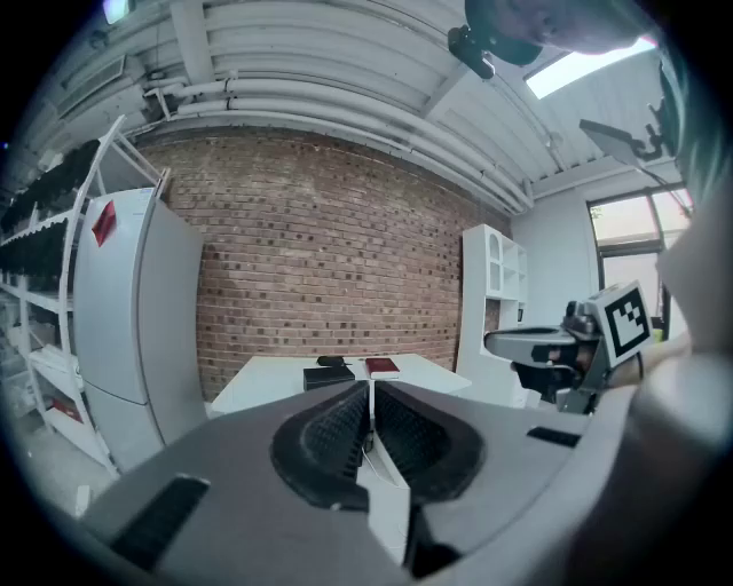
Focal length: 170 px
Input: Where along the depth axis is the point at 444,151, counting from the camera?
Output: 1.23 meters.
Input: How far is the point at 239,223 from where the picture was taken?
Output: 0.96 meters.
Input: Verify: the point at 431,290 has smaller depth from the camera than the point at 308,253. Write 1 for yes and 0 for no.
Output: 0
Input: Which is closer: the point at 427,329, the point at 304,247?
Output: The point at 304,247.
Input: Now find how far the point at 431,290 is from the point at 444,151.
Output: 1.30 meters.
Input: need distance the point at 304,247 to the point at 308,253
Output: 0.05 meters.
